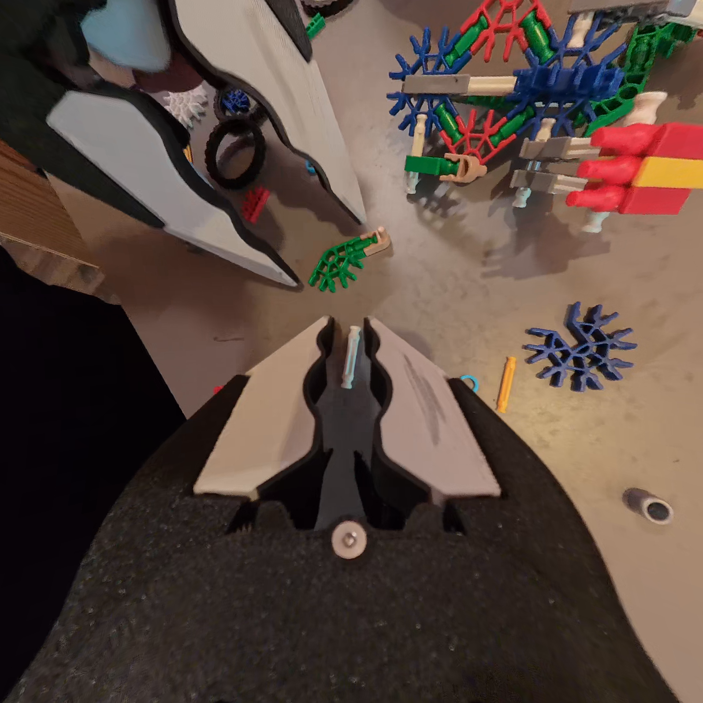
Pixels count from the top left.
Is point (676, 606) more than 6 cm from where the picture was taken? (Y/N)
Y
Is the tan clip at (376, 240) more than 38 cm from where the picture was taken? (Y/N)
N
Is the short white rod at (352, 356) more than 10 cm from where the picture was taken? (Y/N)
Y
